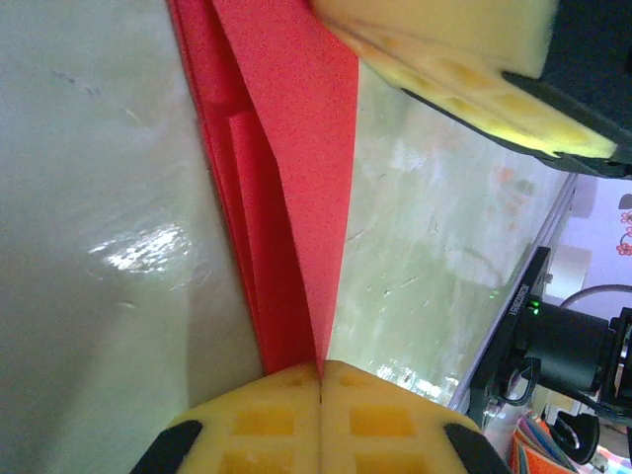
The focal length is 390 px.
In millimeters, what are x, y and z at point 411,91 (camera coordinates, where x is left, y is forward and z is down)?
(-23, 95, -36)

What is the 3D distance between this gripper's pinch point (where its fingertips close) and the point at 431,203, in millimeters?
72

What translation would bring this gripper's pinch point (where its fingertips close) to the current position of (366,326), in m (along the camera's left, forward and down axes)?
(-0.015, 0.024, -0.002)

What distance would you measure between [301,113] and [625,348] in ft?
1.08

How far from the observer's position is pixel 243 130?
6.3cm

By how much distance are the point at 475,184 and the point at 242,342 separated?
13.8cm

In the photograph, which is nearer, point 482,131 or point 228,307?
point 228,307

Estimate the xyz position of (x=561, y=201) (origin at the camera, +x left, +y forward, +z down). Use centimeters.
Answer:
(-29.7, 46.5, -4.2)

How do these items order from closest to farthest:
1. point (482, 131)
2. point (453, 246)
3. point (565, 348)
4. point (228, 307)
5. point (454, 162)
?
point (228, 307) → point (482, 131) → point (454, 162) → point (453, 246) → point (565, 348)

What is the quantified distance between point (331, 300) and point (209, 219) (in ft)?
0.13

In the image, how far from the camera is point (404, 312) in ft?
0.46

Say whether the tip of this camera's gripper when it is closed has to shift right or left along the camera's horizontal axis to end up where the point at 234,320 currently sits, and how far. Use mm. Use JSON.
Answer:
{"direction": "left", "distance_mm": 17}

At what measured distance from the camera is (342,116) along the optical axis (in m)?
0.08

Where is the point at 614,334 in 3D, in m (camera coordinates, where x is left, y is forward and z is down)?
(-0.228, 0.293, 0.074)

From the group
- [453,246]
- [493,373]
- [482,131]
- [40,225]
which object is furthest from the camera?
[493,373]

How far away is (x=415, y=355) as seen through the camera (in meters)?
0.16

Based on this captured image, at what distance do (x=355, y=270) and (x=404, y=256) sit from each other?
0.101ft

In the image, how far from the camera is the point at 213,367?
7.2 centimetres

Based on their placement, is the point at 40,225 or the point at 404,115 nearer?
the point at 40,225

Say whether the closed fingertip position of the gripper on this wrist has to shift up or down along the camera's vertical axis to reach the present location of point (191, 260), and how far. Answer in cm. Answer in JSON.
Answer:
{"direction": "up", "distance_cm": 2.6}

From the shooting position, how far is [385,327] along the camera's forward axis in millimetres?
131

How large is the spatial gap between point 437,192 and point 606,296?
595 millimetres

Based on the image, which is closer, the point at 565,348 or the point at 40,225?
the point at 40,225

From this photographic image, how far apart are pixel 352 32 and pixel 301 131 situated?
0.064ft

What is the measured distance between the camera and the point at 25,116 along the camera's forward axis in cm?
4.2

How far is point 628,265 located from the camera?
1.822 feet

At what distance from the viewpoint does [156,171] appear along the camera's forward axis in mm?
55
